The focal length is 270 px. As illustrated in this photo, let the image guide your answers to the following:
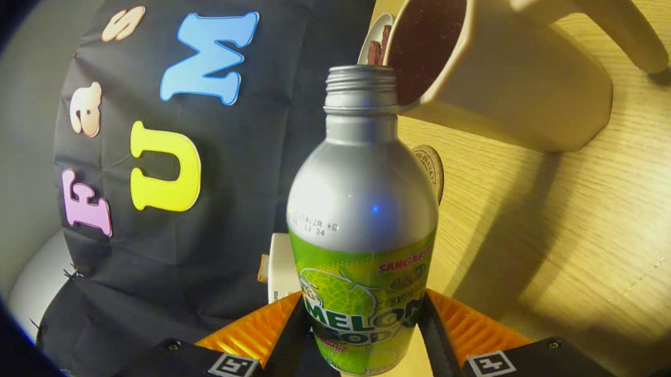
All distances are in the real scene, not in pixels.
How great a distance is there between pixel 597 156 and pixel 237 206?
797 millimetres

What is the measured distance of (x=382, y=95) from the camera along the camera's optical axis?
8.4 centimetres

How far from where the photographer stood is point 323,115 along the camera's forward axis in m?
0.71

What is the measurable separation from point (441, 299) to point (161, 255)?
3.083 ft

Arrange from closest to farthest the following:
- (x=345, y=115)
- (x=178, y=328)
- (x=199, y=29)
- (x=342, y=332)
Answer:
(x=345, y=115) < (x=342, y=332) < (x=199, y=29) < (x=178, y=328)

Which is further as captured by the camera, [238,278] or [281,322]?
[238,278]

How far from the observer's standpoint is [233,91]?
671mm

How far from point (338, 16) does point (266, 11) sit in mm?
215

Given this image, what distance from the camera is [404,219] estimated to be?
0.282 feet

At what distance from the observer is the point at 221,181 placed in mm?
734

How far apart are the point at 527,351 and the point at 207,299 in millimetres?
1018

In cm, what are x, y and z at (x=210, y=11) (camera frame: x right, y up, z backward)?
(-40.4, 60.7, -58.2)

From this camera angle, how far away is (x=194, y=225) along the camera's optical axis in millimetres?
757

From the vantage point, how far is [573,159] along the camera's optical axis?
10.5cm

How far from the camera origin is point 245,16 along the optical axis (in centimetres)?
60.6

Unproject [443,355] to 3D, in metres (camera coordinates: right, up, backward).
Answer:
(0.038, -0.072, -0.076)

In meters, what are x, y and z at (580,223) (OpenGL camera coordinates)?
(0.127, -0.022, -0.097)

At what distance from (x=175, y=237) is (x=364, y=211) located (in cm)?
87.5

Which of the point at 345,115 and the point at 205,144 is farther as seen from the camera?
the point at 205,144

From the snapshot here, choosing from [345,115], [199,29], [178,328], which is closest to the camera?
[345,115]

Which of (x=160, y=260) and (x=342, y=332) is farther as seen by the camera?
(x=160, y=260)

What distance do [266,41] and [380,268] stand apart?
30.51 inches

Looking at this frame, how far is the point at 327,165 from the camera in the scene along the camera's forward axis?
0.09 meters
